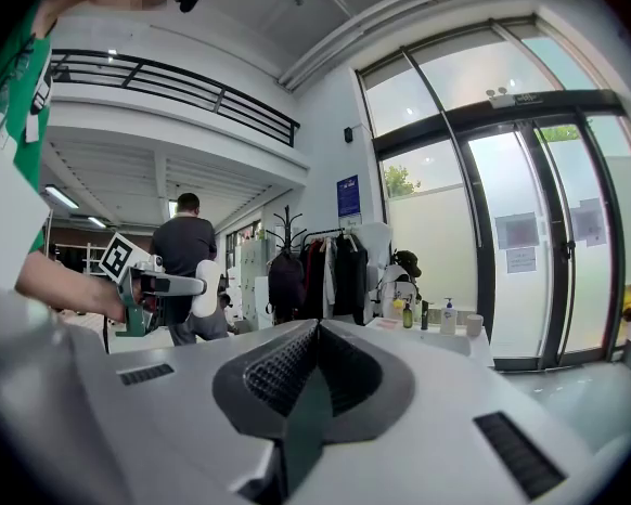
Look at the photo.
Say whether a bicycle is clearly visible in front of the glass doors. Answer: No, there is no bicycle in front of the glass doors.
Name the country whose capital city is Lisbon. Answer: Portugal
Looking at this photo, what's the depth of the point at (201, 159)? Use feet. Answer: Approx. 5.0 feet.
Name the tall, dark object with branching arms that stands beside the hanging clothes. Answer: It is a coat stand.
Would the point at (453, 228) be farther from the viewpoint than the point at (266, 147)? (Y/N) Answer: N.
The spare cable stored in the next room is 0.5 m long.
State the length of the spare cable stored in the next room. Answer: The spare cable is 0.5 m long.
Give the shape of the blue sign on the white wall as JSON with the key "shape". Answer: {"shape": "rectangle"}
The point at (246, 108) further away than the soap at (210, 276)? (Y/N) Answer: Y.
